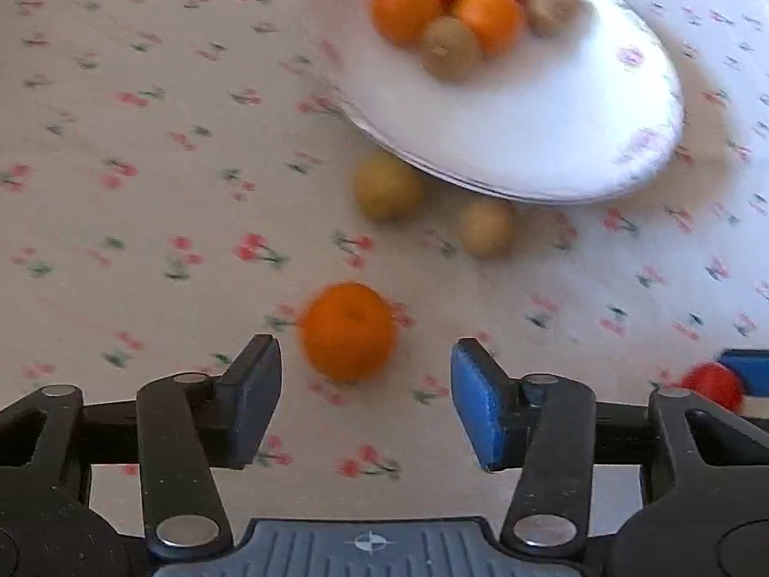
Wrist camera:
Operator: I'm curious how wide the loose orange at column 348, row 331 is. Measure in inches.
Robot: 1.3
Operator: Work out how far the loose orange at column 348, row 331 is from the camera's viewpoint. Measure in inches.
Robot: 7.6
